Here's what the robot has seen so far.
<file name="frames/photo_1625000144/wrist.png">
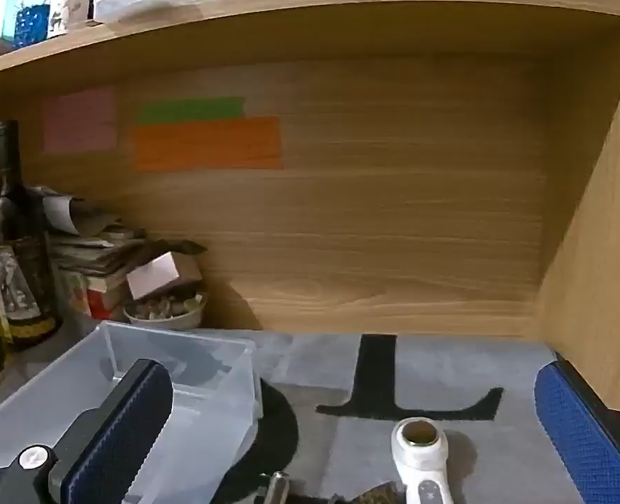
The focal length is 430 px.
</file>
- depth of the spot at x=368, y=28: 0.320 m.
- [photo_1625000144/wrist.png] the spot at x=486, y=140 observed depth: 0.451 m.
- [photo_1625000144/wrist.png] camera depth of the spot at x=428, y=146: 0.468 m.
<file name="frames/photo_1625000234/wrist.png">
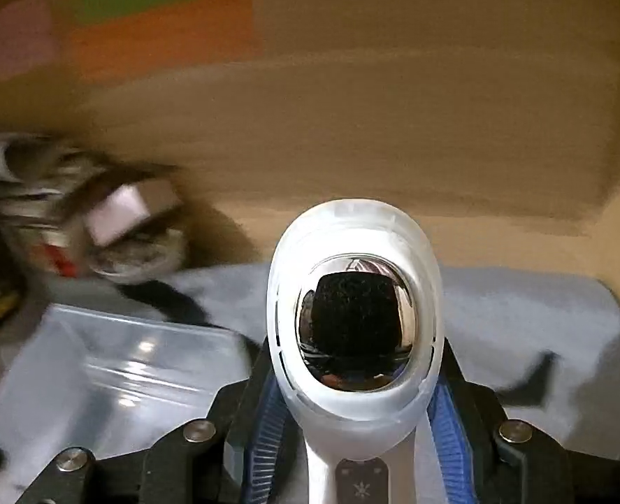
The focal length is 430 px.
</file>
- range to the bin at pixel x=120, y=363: 0.316 m.
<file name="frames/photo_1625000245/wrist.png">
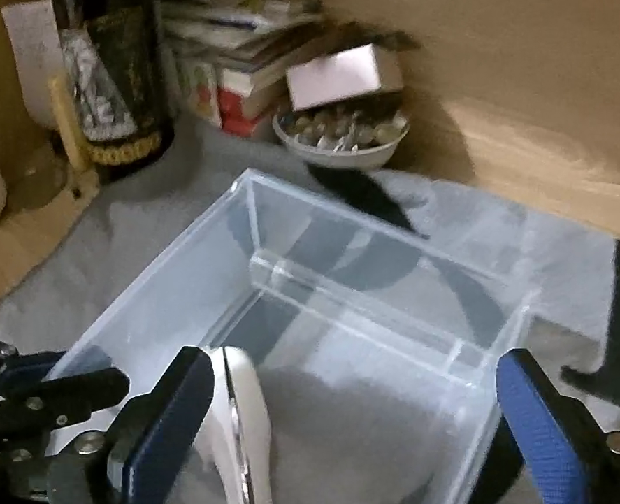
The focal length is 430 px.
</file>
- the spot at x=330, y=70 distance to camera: 0.295 m.
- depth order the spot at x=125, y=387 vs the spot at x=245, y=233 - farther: The spot at x=245, y=233.
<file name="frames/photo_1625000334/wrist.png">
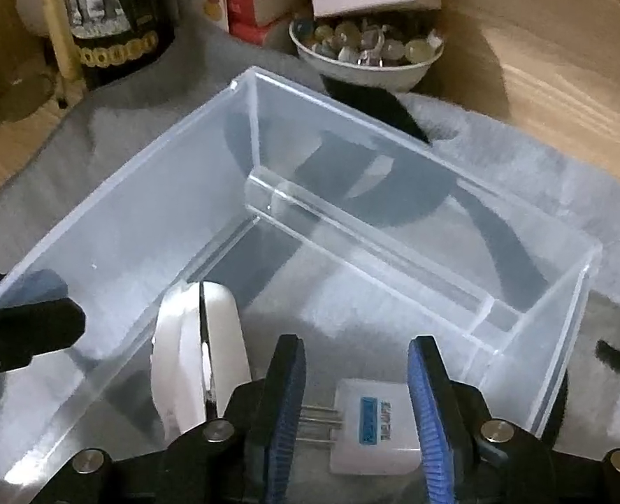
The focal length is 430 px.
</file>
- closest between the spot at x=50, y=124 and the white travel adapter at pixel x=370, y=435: The white travel adapter at pixel x=370, y=435.
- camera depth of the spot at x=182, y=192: 0.177 m.
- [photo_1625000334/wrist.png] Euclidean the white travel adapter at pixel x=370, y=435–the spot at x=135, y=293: 0.117 m.
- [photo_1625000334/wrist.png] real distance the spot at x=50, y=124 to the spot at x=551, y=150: 0.380 m.
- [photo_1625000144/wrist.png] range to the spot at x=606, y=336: 0.287 m.
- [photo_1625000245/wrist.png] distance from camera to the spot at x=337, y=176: 0.318 m.
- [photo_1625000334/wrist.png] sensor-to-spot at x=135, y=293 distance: 0.182 m.
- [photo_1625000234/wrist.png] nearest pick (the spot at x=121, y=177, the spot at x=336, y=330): The spot at x=336, y=330.
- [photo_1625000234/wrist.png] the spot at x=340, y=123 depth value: 0.371 m.
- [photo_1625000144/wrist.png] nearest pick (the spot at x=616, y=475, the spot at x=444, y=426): The spot at x=616, y=475.
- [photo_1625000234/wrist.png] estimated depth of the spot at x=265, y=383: 0.098 m.
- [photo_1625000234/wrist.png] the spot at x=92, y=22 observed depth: 0.349 m.
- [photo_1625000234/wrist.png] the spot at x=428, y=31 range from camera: 0.307 m.
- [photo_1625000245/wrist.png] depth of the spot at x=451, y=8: 0.283 m.
